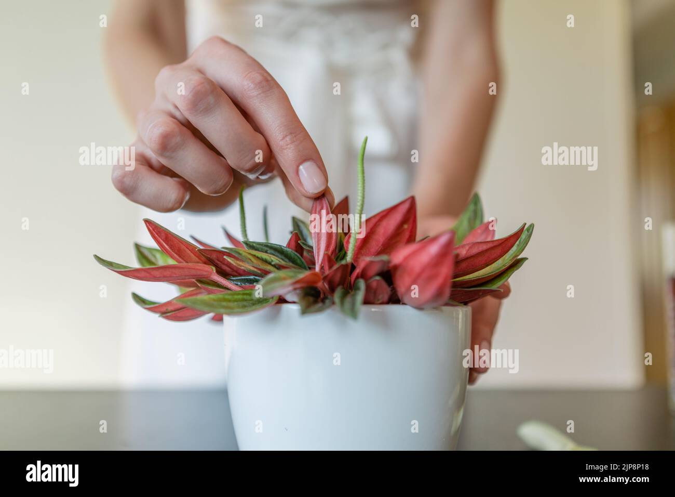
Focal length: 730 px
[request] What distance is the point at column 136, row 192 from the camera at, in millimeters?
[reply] 500 millimeters
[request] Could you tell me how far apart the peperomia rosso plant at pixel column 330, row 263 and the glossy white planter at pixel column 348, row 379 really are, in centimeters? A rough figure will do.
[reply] 6 centimeters
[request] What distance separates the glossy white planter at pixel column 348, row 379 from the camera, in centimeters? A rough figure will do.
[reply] 37 centimeters
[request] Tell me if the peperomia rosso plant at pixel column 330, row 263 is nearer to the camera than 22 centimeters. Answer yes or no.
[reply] No
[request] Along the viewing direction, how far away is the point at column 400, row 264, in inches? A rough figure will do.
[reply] 14 inches
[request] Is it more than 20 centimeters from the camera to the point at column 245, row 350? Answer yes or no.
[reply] Yes
